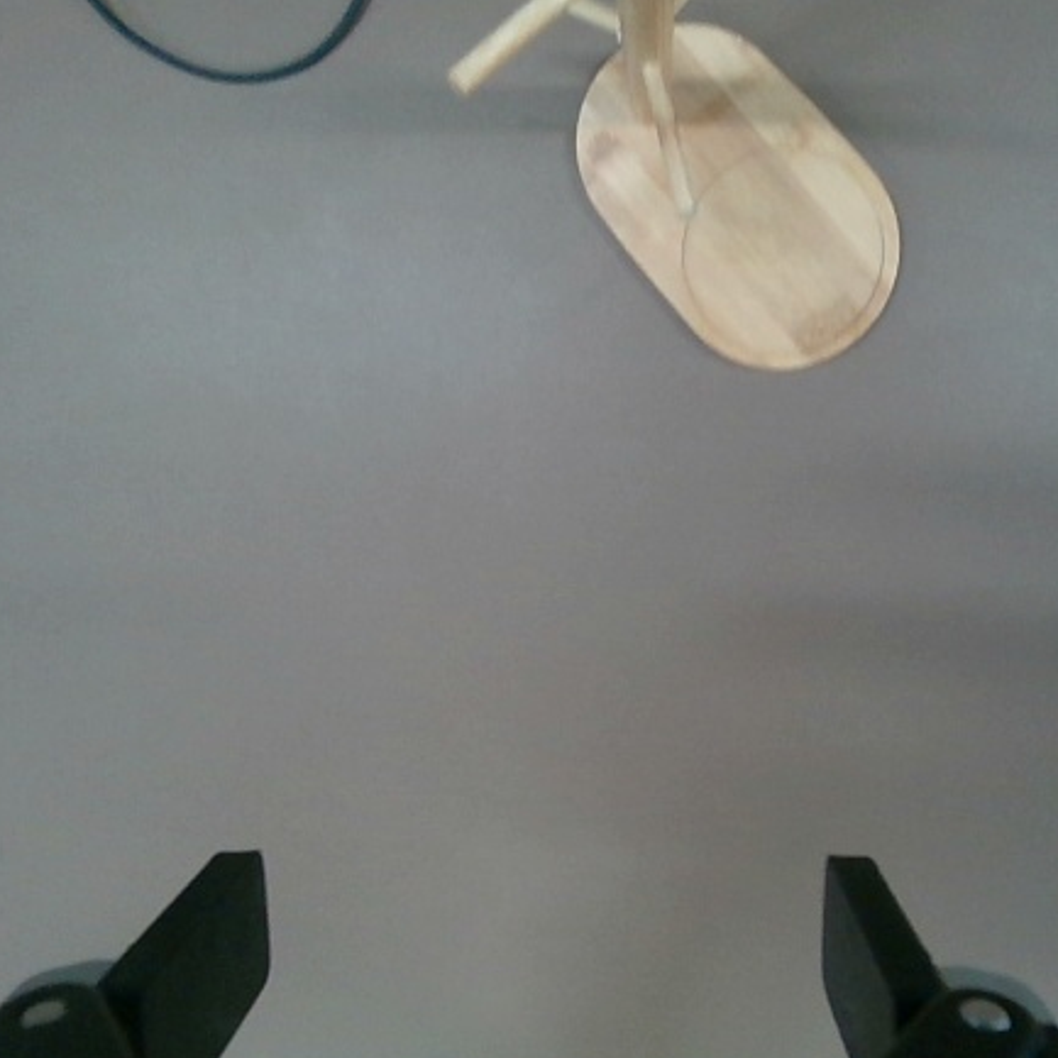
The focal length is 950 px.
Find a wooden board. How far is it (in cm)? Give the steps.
Position in the image: (778, 267)
Edge pixels: (648, 274), (824, 120)
Size in pixels = √((824 - 648)² + (274 - 120)²) = 234 px
True size ≈ 13.5 cm
Depth = focal length · true size / size in pixels = 950 · 13.5 / 234 = 54.8 cm
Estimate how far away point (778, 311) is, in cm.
57.1
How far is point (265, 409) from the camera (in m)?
0.61
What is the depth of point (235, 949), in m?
0.14
